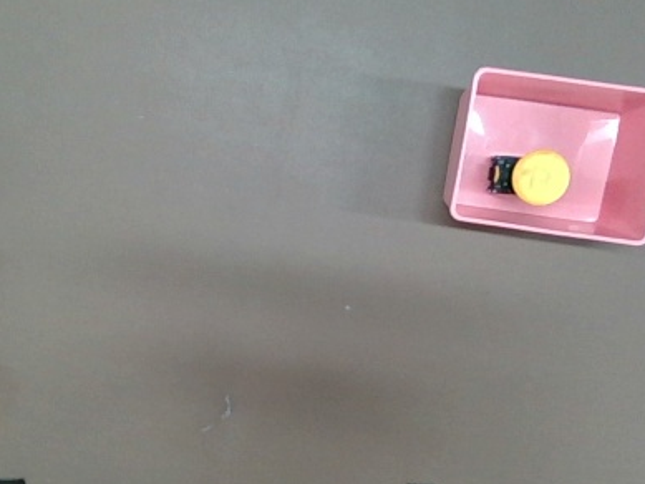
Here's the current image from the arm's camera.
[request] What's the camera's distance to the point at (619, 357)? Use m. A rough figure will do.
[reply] 0.56
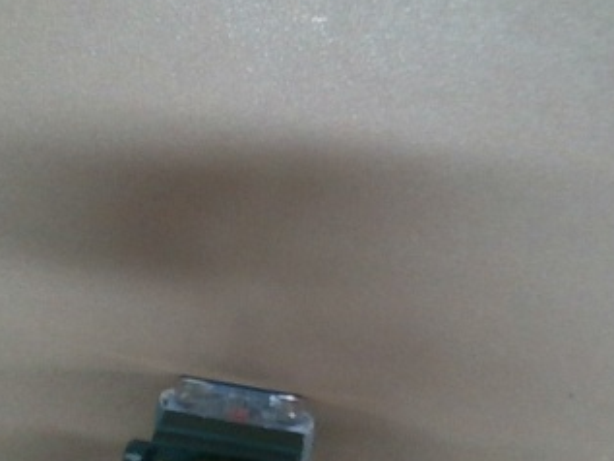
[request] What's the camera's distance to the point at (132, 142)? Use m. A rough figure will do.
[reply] 0.18
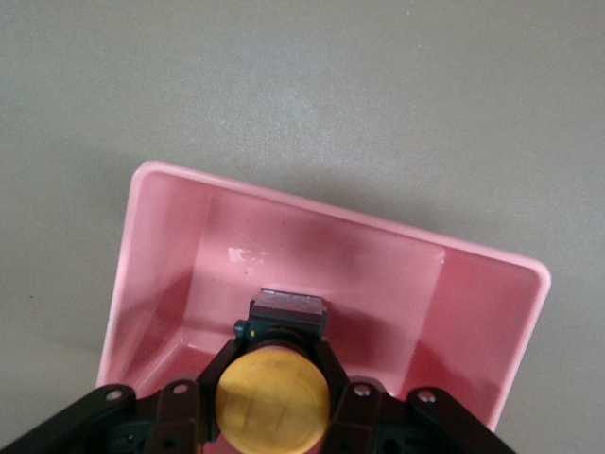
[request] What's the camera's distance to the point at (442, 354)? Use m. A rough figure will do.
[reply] 0.17
